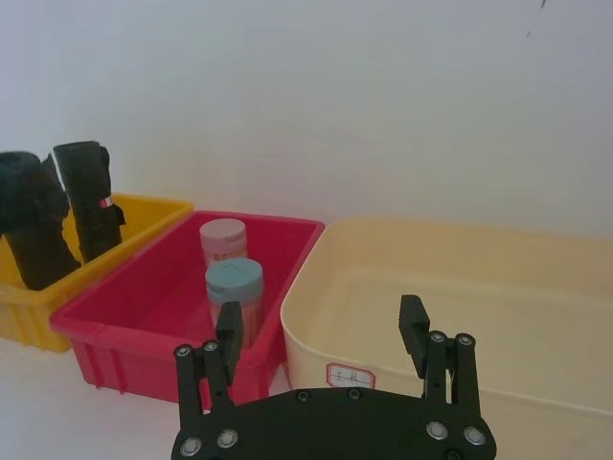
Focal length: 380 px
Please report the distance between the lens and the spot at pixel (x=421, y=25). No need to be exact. about 0.40 m
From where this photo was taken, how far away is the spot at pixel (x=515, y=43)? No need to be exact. about 0.38 m
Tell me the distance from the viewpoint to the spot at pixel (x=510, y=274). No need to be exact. about 0.42 m
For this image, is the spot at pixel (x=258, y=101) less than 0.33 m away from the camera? no
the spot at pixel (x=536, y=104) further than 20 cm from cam yes
